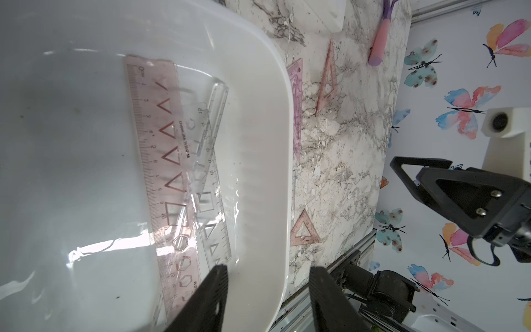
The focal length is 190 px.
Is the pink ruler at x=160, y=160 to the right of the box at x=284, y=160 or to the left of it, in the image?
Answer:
left
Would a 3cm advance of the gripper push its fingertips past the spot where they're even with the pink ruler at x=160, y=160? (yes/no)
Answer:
no
